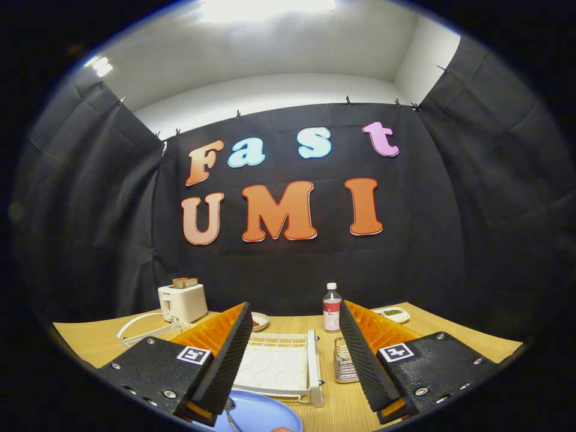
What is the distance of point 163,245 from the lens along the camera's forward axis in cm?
101.3

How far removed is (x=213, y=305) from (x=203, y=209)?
1.989ft

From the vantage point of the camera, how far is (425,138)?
0.913 metres

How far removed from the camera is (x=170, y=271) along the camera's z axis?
3.177ft

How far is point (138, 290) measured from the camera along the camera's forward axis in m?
0.819

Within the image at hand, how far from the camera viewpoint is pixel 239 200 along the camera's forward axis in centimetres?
100.8

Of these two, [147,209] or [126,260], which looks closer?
[126,260]

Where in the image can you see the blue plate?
(264,414)

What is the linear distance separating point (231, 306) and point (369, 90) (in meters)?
2.098

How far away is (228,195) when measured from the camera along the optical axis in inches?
40.57

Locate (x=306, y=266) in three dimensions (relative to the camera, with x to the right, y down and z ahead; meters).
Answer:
(0.084, 0.261, 0.855)

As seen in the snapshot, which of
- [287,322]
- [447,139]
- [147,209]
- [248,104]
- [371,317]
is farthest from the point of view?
[248,104]

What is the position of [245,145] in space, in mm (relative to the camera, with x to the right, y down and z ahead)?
(-259, -495, 1114)

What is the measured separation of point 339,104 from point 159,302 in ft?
6.182

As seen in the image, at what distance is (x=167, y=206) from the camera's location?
1.066m

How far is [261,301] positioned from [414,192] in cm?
98.3

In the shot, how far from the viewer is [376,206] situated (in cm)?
87.8

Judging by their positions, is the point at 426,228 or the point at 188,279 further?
the point at 426,228
